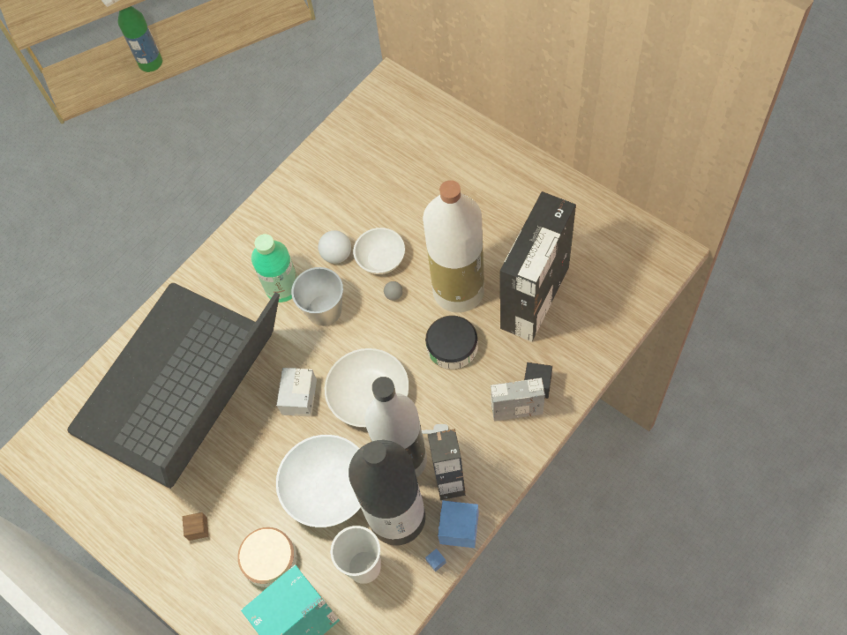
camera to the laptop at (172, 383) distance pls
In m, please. 1.70
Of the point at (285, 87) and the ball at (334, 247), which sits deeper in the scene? point at (285, 87)
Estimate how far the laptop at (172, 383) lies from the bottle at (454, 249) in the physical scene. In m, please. 0.53
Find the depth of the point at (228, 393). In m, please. 1.64
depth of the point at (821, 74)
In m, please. 2.99
